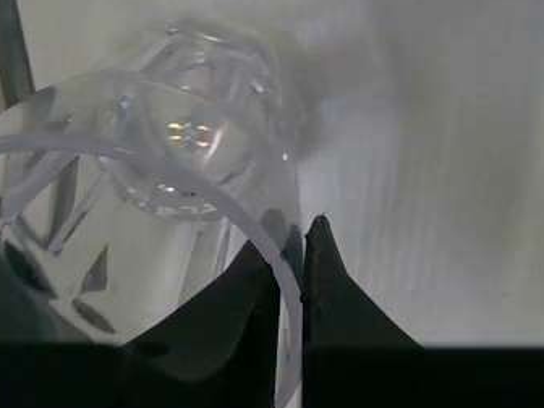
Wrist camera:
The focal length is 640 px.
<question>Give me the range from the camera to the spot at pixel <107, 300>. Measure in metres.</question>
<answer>It's roughly 0.187 metres from the lens.</answer>
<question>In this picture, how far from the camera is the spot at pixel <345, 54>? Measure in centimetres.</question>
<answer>It's 18.2 centimetres away.</answer>
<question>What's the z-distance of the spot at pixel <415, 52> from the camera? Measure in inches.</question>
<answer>6.9 inches, roughly.</answer>
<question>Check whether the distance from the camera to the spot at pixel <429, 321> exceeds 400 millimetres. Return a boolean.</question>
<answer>false</answer>
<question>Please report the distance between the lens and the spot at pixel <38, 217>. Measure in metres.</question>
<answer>0.180 metres.</answer>
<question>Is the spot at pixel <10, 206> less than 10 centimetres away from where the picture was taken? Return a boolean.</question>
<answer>false</answer>
